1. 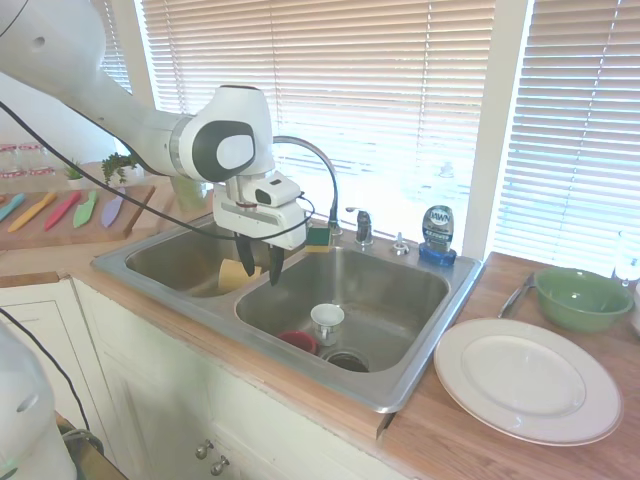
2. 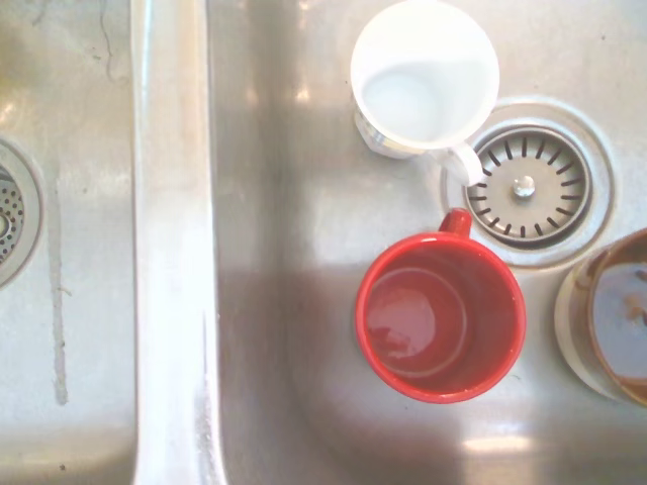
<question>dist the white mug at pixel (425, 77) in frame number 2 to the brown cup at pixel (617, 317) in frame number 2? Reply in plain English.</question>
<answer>Close to 20.0 centimetres.</answer>
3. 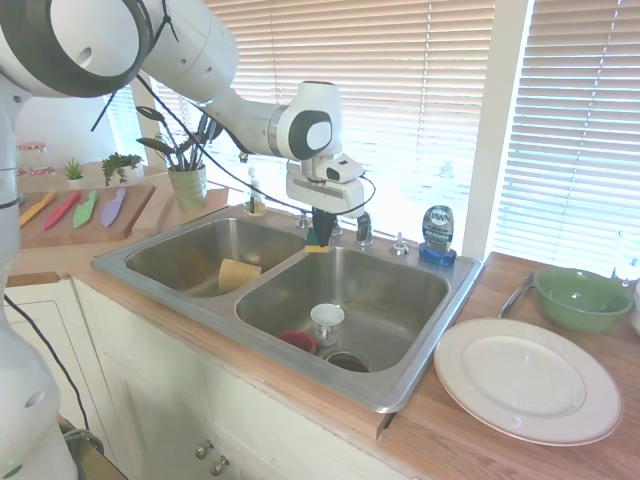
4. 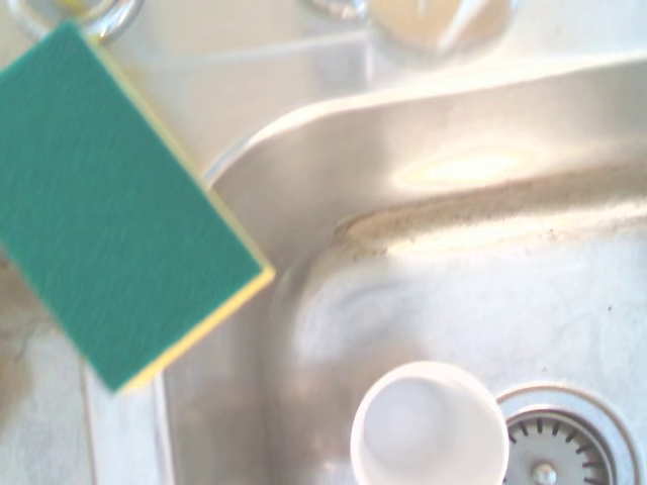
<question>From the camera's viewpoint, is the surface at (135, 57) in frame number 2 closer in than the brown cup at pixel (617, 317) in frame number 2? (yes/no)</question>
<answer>yes</answer>
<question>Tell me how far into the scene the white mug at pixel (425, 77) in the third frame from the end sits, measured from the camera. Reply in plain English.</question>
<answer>The camera is 39.9 centimetres from the white mug at pixel (425, 77) in the third frame from the end.</answer>
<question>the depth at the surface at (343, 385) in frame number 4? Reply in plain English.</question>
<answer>Depth: 40.0 centimetres.</answer>
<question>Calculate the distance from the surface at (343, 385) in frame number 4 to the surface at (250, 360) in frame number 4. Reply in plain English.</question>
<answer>Approximately 6.4 centimetres.</answer>
